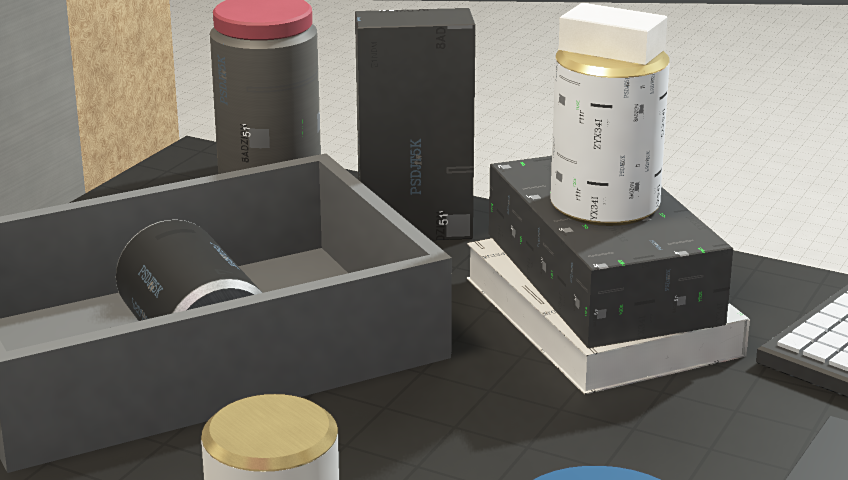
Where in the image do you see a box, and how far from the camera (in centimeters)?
[418, 115], 121.6 centimeters

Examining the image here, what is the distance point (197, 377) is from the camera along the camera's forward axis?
101.0 cm

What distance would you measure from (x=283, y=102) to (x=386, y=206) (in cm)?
20.7

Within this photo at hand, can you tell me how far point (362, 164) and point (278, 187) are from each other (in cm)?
6.8

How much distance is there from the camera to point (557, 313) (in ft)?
3.58

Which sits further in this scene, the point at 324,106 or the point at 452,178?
the point at 324,106

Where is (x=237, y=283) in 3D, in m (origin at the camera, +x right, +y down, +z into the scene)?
(-0.118, 0.028, 1.037)

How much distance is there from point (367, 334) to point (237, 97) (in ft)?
1.06

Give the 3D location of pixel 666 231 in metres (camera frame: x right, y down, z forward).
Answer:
(0.159, -0.006, 1.073)

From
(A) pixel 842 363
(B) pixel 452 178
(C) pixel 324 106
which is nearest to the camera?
(A) pixel 842 363

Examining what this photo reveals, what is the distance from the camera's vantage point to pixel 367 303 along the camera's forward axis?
1.05 meters

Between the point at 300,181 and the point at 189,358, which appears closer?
the point at 189,358

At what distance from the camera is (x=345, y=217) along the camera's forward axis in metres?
1.19

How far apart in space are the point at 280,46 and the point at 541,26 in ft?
8.65

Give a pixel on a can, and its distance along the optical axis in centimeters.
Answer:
(608, 138), 105.0 centimeters

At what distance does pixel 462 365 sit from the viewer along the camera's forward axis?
108.9cm

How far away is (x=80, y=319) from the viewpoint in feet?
3.74

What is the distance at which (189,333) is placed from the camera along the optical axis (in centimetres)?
99.5

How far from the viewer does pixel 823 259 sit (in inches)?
107.98
